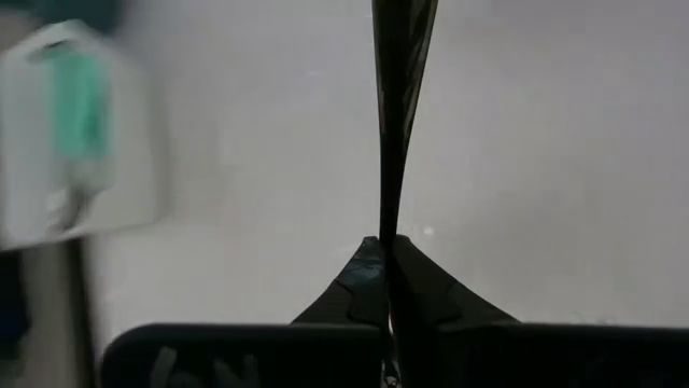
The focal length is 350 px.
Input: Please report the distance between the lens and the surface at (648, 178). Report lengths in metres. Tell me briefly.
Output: Looks like 0.214m.
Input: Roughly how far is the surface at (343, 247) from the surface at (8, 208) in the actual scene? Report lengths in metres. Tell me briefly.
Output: About 0.353m.
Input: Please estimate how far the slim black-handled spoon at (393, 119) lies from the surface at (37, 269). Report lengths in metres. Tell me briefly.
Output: It comes to 0.526m.
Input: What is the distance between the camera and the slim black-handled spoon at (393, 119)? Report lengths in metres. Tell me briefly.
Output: It's about 0.082m away.
